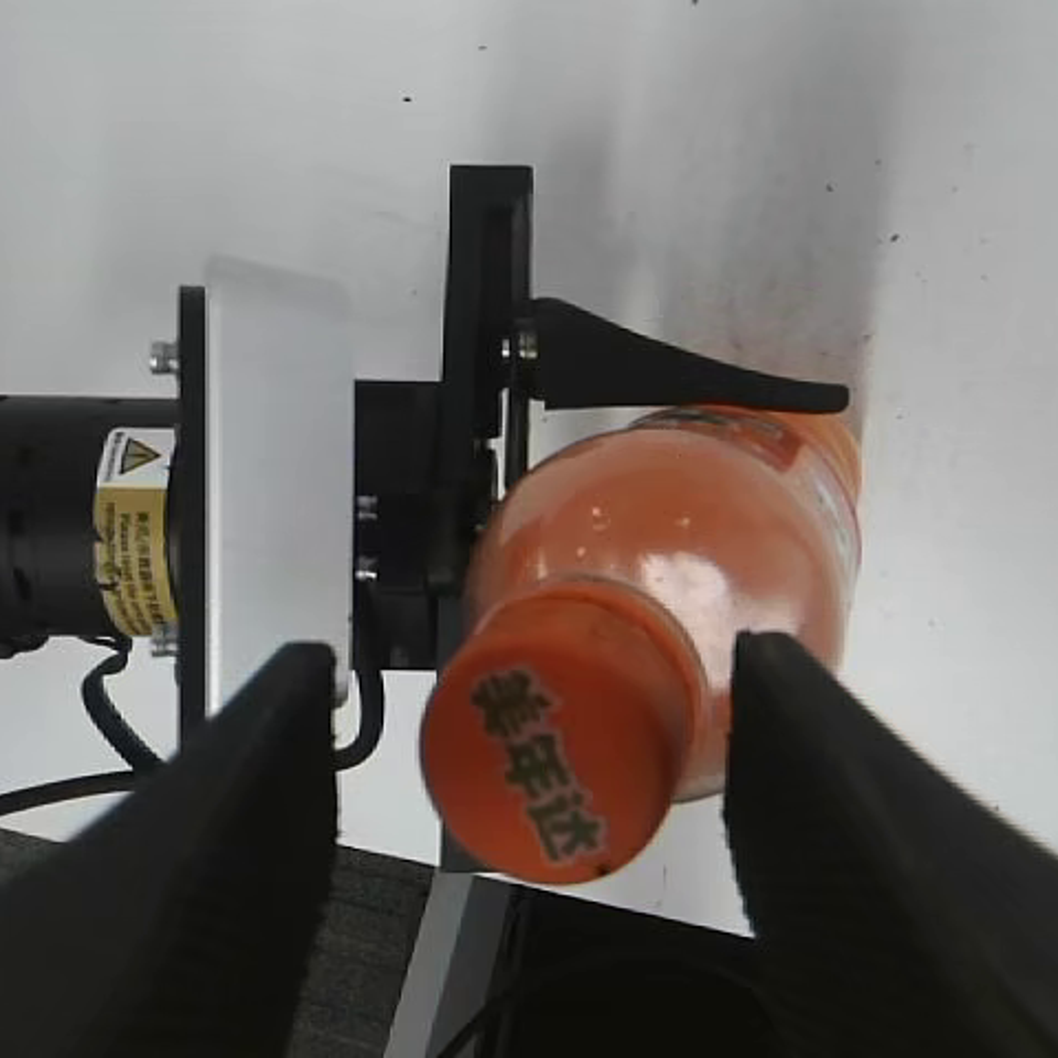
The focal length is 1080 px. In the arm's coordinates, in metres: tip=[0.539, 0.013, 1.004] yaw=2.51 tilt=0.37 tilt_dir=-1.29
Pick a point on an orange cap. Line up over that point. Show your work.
Orange cap: pixel (556, 726)
Where the gripper would land: (534, 716)
Gap right in the image ≈ 0.005 m
Gap up in the image ≈ 0.002 m
Image right, in the arm's axes = (cos(yaw), sin(yaw)) = (cos(2.51), sin(2.51)) = (-0.807, 0.590)
Image up, in the arm's axes = (-sin(yaw), cos(yaw)) = (-0.590, -0.807)
Move = gap right * image right + gap up * image up = 0.005 * (-0.807, 0.590) + 0.002 * (-0.590, -0.807) = (-0.005, 0.001) m
New position = tip + move = (0.539, 0.013) + (-0.005, 0.001) = (0.534, 0.014) m
Distance to move = sqrt((-0.005)^2 + 0.001^2) = 0.005 m
Lined up already (within 0.02 m)? 0.005 < 0.02, so yes
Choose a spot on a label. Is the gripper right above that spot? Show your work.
Label: pixel (135, 463)
Where the gripper would land: (534, 716)
Gap right in the image ≈ -0.109 m
Gap up in the image ≈ 0.009 m
Image right, in the arm's axes = (cos(yaw), sin(yaw)) = (cos(2.51), sin(2.51)) = (-0.807, 0.590)
Image up, in the arm's axes = (-sin(yaw), cos(yaw)) = (-0.590, -0.807)
Move = gap right * image right + gap up * image up = -0.109 * (-0.807, 0.590) + 0.009 * (-0.590, -0.807) = (0.083, -0.072) m
New position = tip + move = (0.539, 0.013) + (0.083, -0.072) = (0.622, -0.059) m
Distance to move = sqrt(0.083^2 + (-0.072)^2) = 0.110 m
Lined up (within 0.02 m)? 0.110 >= 0.02, so no
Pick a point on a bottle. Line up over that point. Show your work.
Bottle: pixel (695, 527)
Where the gripper would land: (534, 716)
Gap right in the image ≈ 0.013 m
Gap up in the image ≈ 0.014 m
Image right, in the arm's axes = (cos(yaw), sin(yaw)) = (cos(2.51), sin(2.51)) = (-0.807, 0.590)
Image up, in the arm's axes = (-sin(yaw), cos(yaw)) = (-0.590, -0.807)
Move = gap right * image right + gap up * image up = 0.013 * (-0.807, 0.590) + 0.014 * (-0.590, -0.807) = (-0.019, -0.004) m
New position = tip + move = (0.539, 0.013) + (-0.019, -0.004) = (0.520, 0.009) m
Distance to move = sqrt((-0.019)^2 + (-0.004)^2) = 0.019 m
Lined up already (within 0.02 m)? 0.019 < 0.02, so yes
